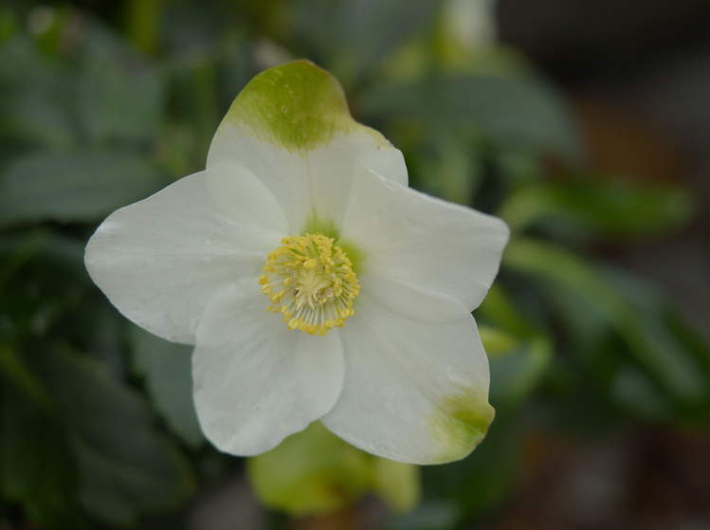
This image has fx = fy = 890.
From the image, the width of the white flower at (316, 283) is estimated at 61 mm.
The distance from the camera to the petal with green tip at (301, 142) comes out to 137 mm.
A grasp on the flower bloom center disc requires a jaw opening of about 16 mm.
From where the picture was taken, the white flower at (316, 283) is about 147 mm away.
